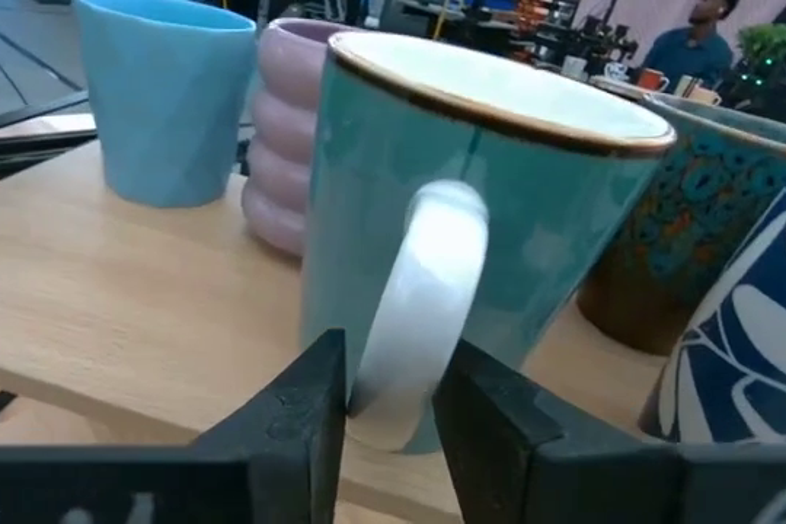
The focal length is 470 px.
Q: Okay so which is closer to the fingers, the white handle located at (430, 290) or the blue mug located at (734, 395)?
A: white handle
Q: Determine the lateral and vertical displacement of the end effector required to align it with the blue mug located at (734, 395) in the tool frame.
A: right: 4.2 inches, then down: 1.2 inches
